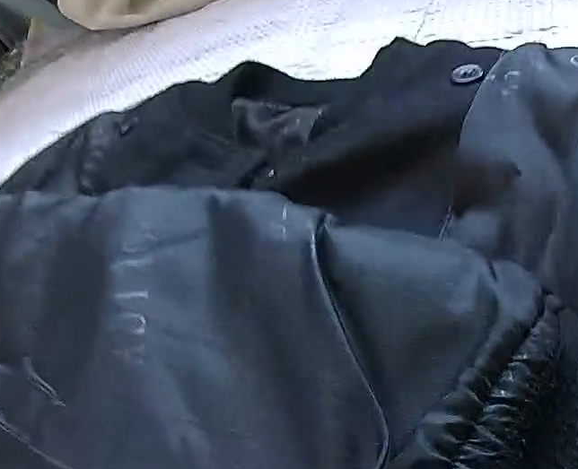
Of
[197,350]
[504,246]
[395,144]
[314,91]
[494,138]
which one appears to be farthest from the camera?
[314,91]

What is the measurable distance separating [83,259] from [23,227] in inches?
3.04

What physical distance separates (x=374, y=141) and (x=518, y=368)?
145 mm

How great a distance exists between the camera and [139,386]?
5.55 inches

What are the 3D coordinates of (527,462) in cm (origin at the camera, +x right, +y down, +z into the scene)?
(4.3, 4.1, 8.7)

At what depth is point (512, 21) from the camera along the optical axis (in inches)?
13.12

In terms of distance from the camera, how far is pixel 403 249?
131 mm

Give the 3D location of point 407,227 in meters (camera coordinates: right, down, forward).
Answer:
(0.042, -0.003, 0.197)

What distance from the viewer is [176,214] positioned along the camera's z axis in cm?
19.0

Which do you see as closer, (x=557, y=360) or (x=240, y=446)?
(x=557, y=360)

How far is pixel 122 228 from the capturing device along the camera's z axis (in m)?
0.204

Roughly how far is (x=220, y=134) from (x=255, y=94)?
4.9 centimetres

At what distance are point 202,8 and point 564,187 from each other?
58.4 centimetres

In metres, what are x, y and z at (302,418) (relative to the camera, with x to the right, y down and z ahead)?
(0.002, 0.039, 0.114)

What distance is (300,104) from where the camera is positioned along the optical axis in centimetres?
31.7

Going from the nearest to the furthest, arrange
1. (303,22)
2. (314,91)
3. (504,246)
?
(504,246), (314,91), (303,22)

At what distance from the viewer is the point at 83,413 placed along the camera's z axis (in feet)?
0.480

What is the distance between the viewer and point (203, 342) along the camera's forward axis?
140 mm

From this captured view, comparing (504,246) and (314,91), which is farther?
(314,91)

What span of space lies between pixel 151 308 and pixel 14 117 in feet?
2.178

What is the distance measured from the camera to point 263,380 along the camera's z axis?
125mm

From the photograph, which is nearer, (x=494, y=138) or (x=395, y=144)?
(x=494, y=138)

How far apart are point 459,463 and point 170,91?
291 mm
